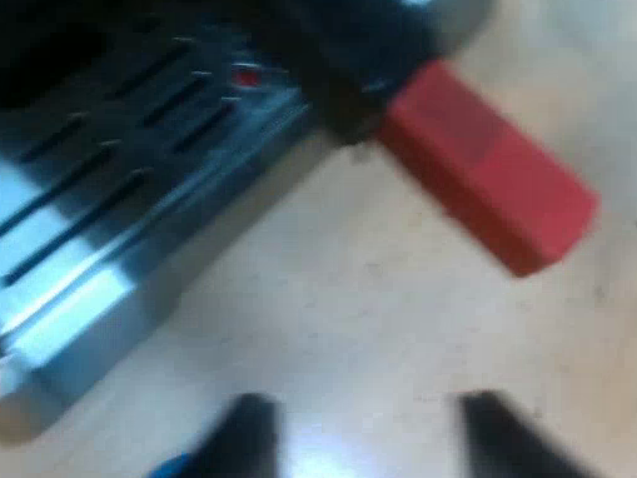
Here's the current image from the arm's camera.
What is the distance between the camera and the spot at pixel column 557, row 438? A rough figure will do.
about 94 mm
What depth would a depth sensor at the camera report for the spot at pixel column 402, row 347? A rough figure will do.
about 349 mm
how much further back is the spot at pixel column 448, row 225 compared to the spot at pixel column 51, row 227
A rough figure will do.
about 101 mm
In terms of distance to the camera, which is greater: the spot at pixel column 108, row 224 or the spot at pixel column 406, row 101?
the spot at pixel column 108, row 224
